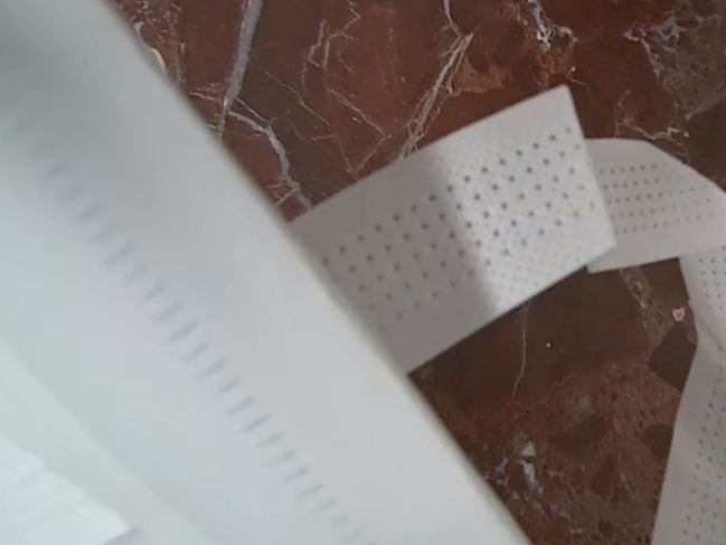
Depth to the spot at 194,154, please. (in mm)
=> Around 77mm.
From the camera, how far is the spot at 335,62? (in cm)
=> I'd estimate 37.4cm.
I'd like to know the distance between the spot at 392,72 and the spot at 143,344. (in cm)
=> roughly 30.6cm
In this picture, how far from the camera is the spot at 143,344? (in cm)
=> 8.3cm, roughly.
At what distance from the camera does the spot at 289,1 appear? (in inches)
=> Estimated at 15.2in.
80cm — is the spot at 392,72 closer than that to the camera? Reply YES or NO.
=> YES.
